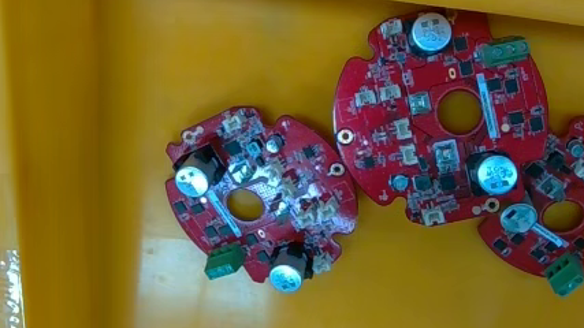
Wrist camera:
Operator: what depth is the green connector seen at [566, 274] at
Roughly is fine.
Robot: 259 millimeters
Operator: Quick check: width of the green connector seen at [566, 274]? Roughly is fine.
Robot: 19 millimeters
